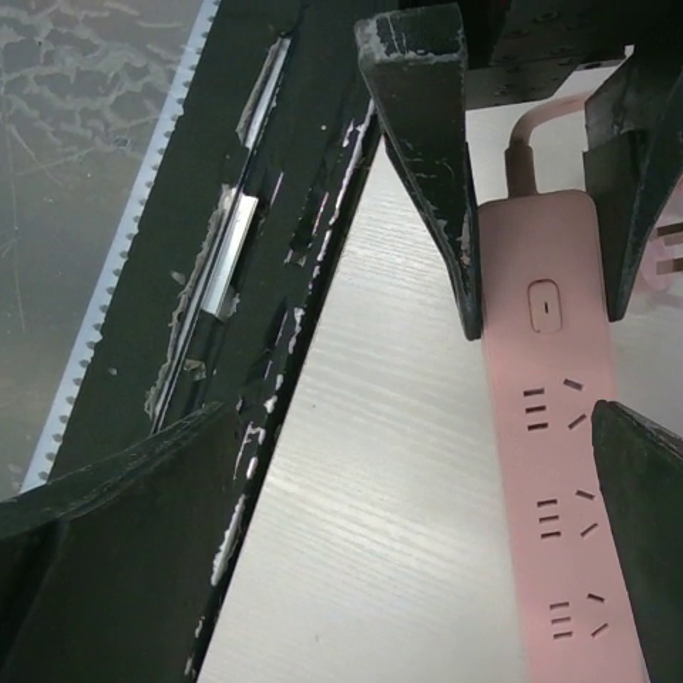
> left or right of the jaws: the pink power strip
Pretty sure it's right.
> Going 2 cm along the direction the fingers point: short of the pink power strip still?
Yes.
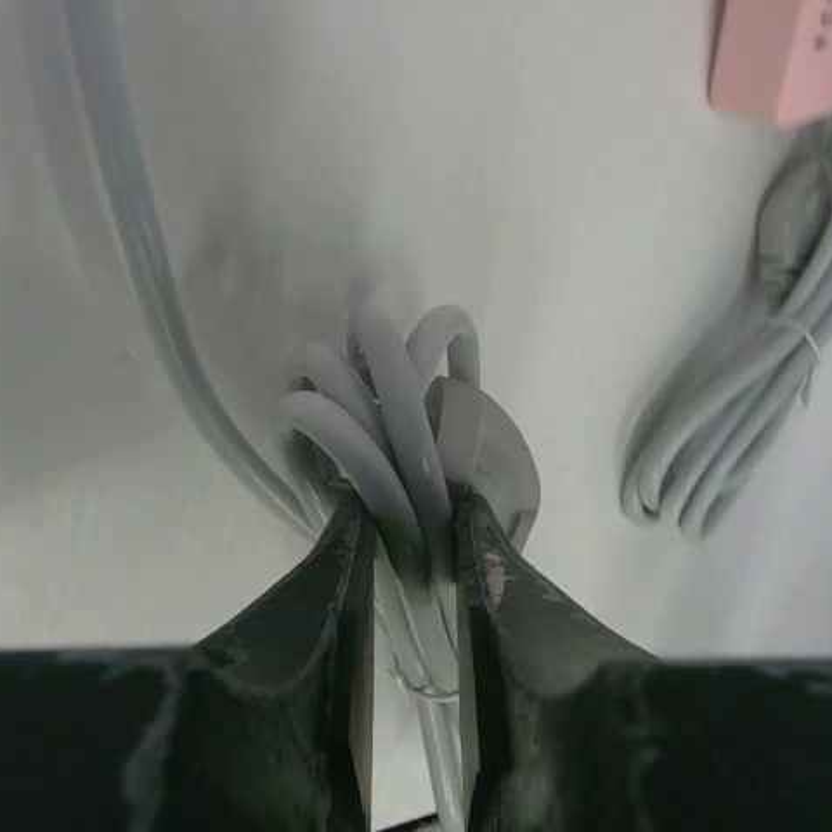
> left or right of the jaws: the pink power strip
Pretty sure it's right.
> Going 30 cm along the direction the fingers point: short of the pink power strip still?
No.
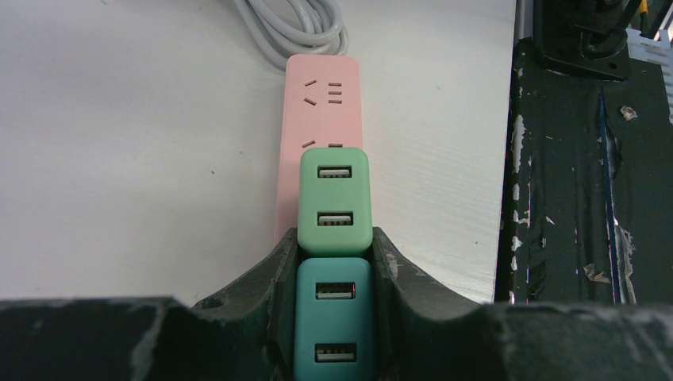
> Going 6 cm along the direction the fingers point: short of the power strip located at (x=323, y=103) still?
Yes.
